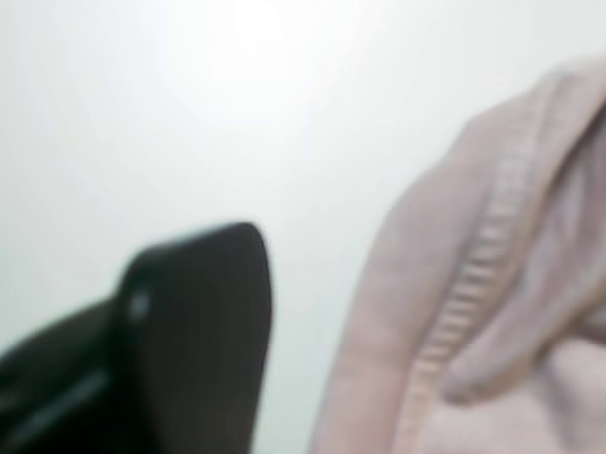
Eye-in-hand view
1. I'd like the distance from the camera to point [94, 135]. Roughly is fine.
18 cm
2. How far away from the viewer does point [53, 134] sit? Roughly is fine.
18 cm
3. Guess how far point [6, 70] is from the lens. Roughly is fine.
19 cm
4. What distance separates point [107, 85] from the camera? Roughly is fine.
19 cm
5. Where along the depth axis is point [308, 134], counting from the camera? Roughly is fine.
19 cm
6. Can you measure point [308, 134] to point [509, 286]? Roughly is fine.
6 cm
